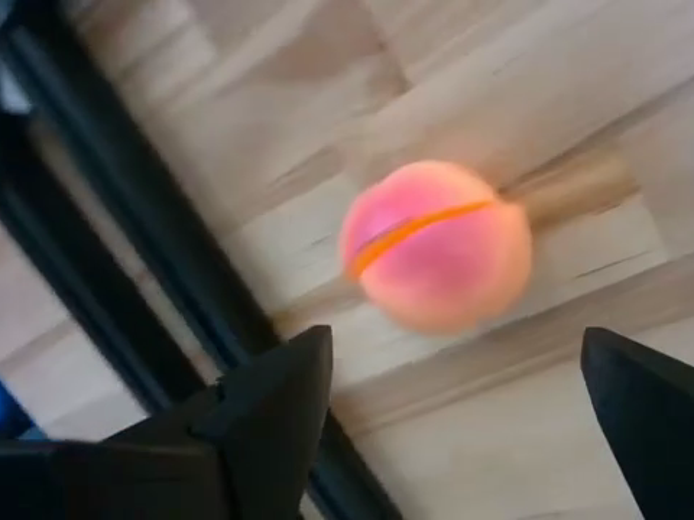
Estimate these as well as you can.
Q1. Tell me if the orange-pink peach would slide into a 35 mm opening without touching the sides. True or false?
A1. false

